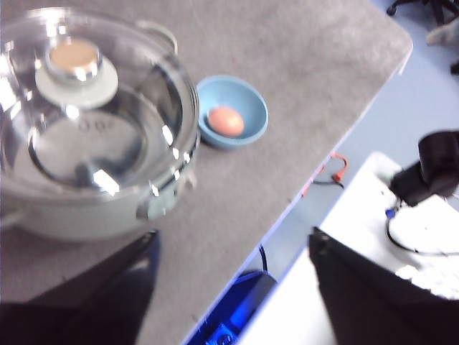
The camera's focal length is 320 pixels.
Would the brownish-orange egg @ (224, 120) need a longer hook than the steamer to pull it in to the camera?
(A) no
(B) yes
B

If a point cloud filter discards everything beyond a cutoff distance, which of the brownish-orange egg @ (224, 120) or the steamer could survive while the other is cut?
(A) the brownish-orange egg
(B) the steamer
B

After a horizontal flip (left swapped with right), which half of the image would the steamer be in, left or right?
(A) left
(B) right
B

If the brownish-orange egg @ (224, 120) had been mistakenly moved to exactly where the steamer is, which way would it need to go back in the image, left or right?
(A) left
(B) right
B

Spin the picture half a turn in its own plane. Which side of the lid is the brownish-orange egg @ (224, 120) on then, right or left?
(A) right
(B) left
B

